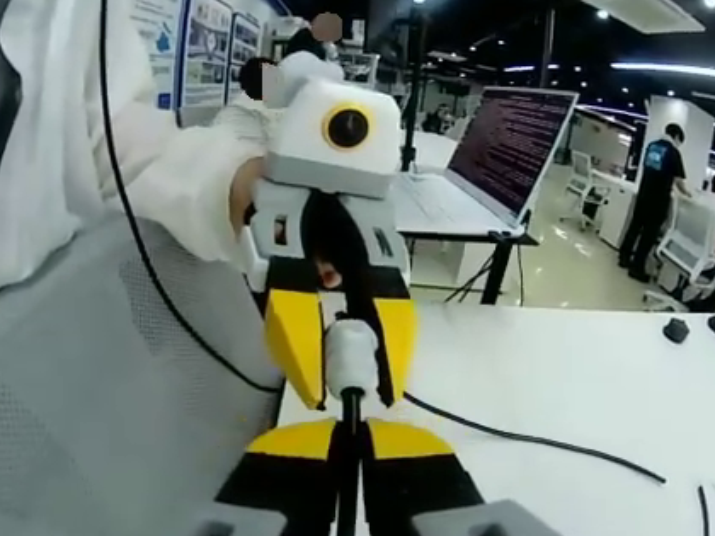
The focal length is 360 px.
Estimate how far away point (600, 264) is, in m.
2.912
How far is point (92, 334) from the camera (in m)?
0.184
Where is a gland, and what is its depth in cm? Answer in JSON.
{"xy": [351, 347], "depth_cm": 13.2}
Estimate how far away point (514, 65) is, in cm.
439.1
